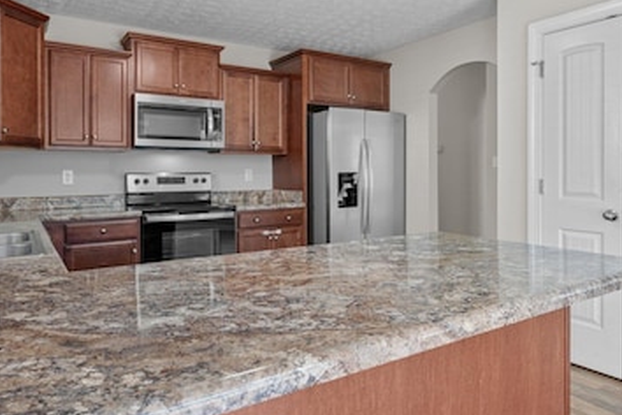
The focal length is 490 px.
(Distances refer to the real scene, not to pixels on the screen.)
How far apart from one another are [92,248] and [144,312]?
9.44 feet

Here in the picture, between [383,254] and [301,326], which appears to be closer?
[301,326]

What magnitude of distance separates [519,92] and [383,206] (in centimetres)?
179

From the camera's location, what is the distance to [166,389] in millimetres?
564

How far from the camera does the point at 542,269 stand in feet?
3.92

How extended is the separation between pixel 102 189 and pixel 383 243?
3174mm

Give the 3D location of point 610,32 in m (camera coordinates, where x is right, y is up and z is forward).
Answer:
(1.63, 0.96, 2.62)

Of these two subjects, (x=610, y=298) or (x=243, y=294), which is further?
(x=610, y=298)

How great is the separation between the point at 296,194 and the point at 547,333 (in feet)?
10.9

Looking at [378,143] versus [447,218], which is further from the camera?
[447,218]

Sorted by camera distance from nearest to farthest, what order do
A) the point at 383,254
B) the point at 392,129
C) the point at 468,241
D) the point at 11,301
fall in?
1. the point at 11,301
2. the point at 383,254
3. the point at 468,241
4. the point at 392,129

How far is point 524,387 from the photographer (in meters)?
1.35

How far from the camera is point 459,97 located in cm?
561

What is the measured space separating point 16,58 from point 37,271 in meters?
2.37

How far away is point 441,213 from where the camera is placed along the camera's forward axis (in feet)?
19.0

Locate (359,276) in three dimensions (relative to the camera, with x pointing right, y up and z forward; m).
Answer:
(0.11, -0.16, 1.13)

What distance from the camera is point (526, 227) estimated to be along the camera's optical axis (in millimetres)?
3143

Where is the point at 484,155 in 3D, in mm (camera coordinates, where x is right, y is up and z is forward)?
(1879, 578, 5293)

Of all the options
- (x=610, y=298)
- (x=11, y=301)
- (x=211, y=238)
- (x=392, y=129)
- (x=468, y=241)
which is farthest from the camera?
(x=392, y=129)

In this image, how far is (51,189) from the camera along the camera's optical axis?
12.7 ft

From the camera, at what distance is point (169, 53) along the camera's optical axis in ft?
12.9

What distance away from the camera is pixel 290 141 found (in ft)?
15.1

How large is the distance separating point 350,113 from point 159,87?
167 centimetres
